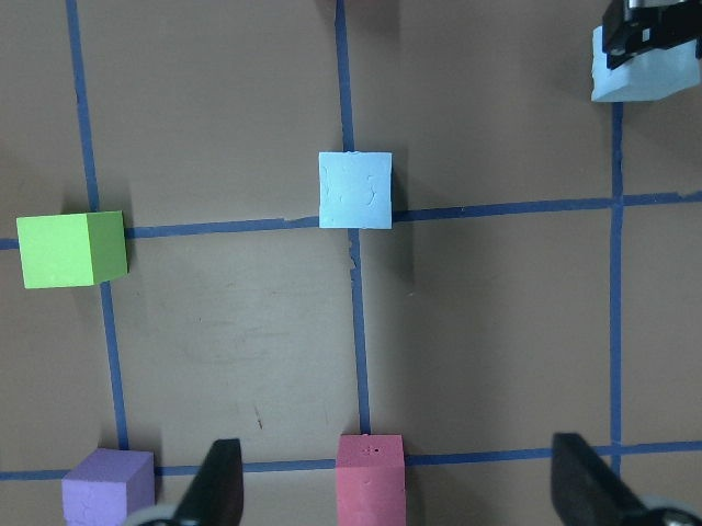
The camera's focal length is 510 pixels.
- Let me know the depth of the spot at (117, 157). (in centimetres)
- 46.6 centimetres.
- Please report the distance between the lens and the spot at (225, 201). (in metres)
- 0.468 metres.
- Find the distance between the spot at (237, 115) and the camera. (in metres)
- 0.458 metres.
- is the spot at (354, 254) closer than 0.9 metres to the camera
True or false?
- True.
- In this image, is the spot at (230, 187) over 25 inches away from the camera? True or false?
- False.
